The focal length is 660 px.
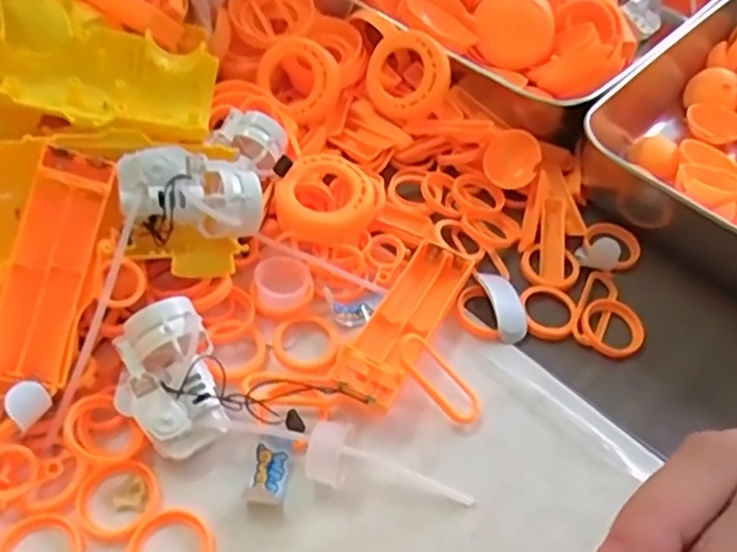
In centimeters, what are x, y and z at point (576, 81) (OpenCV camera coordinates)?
(14.6, -13.7, 46.5)

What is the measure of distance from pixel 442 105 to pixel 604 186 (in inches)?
4.66

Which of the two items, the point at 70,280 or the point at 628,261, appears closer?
the point at 70,280

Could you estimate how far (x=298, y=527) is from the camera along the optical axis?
0.292 metres

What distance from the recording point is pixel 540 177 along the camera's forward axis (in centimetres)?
42.1

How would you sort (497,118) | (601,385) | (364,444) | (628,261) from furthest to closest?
1. (497,118)
2. (628,261)
3. (601,385)
4. (364,444)

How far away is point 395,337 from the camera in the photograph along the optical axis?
34.7 cm

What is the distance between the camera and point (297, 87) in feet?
1.533

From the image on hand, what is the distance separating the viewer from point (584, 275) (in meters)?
0.394

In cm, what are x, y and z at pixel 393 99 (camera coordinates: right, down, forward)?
(1.7, -11.9, 44.5)

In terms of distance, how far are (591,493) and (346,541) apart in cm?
11.8

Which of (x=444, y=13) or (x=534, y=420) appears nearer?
(x=534, y=420)

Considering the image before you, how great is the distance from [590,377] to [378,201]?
15.6cm

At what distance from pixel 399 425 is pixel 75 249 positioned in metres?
0.178

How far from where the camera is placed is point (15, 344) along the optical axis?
0.294 meters

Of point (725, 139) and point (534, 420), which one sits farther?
point (725, 139)

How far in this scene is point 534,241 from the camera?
1.325ft

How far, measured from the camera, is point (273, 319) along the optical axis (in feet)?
1.168

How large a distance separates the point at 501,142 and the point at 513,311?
12.2 centimetres

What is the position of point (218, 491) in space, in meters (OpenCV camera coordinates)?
(-0.068, 0.097, 0.298)

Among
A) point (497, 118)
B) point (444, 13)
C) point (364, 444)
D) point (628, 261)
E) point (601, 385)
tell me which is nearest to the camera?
point (364, 444)

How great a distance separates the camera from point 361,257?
37.6 centimetres

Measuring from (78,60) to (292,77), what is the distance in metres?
0.153
